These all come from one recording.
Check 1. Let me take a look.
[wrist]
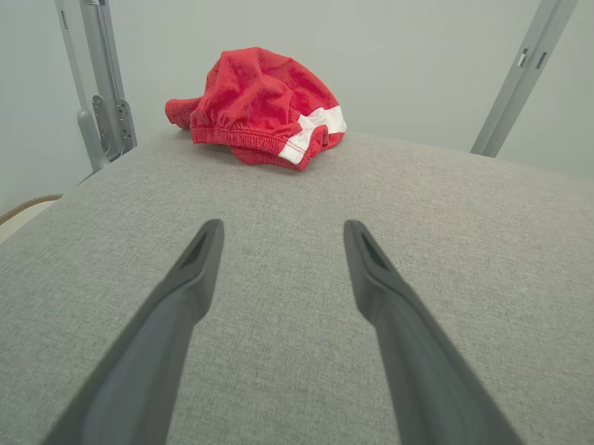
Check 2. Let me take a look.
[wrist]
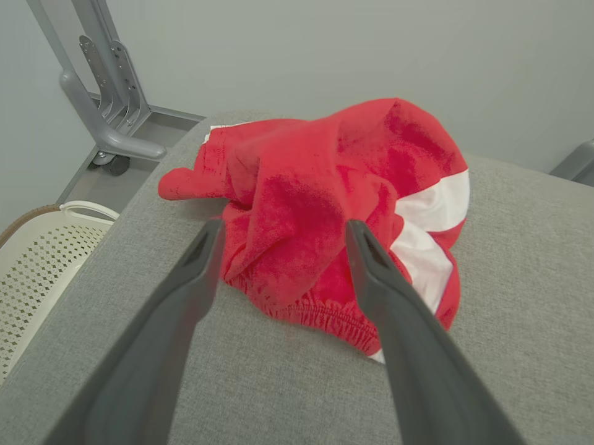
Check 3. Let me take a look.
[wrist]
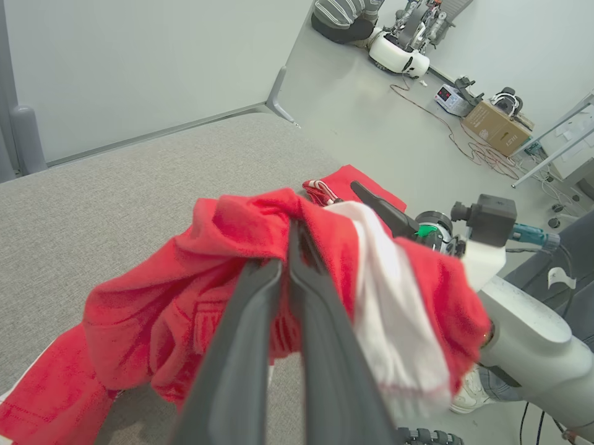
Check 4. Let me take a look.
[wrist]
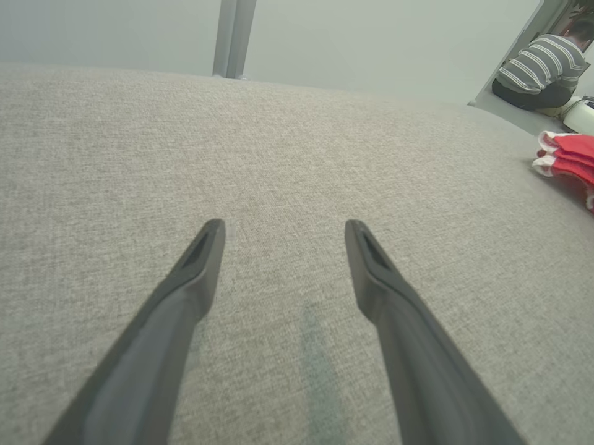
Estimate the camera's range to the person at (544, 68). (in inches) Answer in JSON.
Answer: {"answer_in": 93.1}
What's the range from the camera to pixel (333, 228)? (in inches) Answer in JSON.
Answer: {"answer_in": 6.4}
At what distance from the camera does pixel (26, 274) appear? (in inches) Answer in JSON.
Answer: {"answer_in": 3.8}
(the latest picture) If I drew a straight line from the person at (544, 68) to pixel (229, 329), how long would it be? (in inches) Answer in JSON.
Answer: {"answer_in": 127.7}
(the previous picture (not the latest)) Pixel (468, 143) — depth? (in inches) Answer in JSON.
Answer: {"answer_in": 104.0}
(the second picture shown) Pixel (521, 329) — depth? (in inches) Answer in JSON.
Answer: {"answer_in": 8.1}
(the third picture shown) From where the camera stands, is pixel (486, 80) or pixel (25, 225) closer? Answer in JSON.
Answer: {"answer": "pixel (25, 225)"}
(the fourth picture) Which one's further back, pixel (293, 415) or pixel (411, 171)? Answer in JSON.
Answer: {"answer": "pixel (411, 171)"}
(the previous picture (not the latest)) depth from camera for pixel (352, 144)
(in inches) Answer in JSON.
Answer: {"answer_in": 70.1}
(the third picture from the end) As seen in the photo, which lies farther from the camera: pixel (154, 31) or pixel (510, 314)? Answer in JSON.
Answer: {"answer": "pixel (154, 31)"}
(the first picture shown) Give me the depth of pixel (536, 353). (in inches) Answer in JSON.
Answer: {"answer_in": 7.7}
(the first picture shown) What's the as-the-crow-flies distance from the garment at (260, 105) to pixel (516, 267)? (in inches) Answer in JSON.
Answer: {"answer_in": 10.8}
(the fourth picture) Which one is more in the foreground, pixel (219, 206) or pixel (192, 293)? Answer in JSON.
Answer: {"answer": "pixel (192, 293)"}
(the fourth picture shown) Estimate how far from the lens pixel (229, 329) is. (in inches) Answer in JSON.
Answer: {"answer_in": 4.3}
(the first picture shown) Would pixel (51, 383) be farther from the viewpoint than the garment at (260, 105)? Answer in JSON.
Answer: {"answer": false}
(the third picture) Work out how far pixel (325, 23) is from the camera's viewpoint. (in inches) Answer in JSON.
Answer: {"answer_in": 102.2}
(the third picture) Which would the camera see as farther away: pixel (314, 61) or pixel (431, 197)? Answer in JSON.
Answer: {"answer": "pixel (314, 61)"}
